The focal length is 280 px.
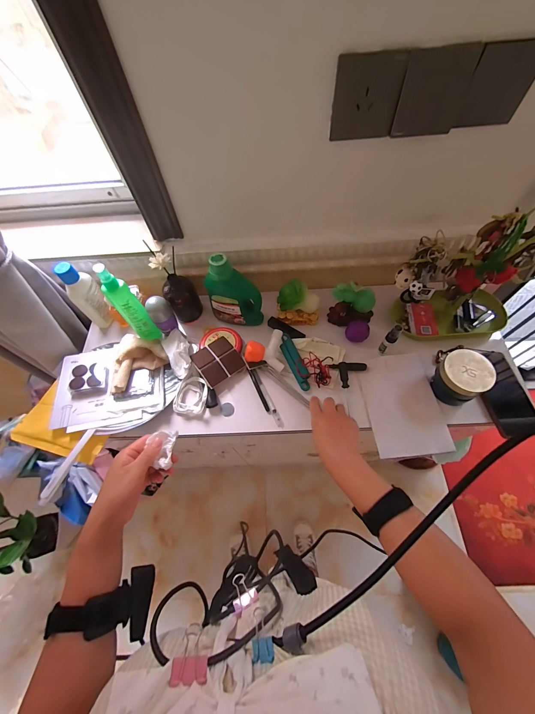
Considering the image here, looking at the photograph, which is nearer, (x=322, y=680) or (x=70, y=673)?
(x=322, y=680)

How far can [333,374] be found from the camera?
570mm

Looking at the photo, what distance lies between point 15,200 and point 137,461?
1.888ft

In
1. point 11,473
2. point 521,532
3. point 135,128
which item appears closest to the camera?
point 135,128

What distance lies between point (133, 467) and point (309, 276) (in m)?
0.491

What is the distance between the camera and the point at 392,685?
189 millimetres

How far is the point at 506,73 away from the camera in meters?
0.357

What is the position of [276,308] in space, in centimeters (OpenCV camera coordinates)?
(2.0, -10.6, 61.9)

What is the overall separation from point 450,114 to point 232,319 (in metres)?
0.468

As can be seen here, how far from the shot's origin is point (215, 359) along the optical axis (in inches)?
22.33

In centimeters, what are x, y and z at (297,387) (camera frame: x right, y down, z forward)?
(5.9, 6.0, 56.2)

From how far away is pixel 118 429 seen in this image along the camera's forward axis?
20.15 inches

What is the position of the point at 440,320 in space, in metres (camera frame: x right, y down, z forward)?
(0.370, -0.077, 0.601)

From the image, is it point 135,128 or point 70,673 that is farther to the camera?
point 135,128

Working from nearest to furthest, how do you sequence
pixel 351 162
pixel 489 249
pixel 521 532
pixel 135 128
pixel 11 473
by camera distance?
pixel 135 128, pixel 489 249, pixel 351 162, pixel 11 473, pixel 521 532

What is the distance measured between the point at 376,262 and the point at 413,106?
0.872 ft

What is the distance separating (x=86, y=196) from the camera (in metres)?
0.613

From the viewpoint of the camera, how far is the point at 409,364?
0.564 metres

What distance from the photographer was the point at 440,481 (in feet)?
4.225

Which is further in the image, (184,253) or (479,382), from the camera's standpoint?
(184,253)

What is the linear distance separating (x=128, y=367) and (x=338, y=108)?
0.542m

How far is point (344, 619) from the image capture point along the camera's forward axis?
229 millimetres

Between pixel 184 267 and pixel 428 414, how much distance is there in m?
0.560
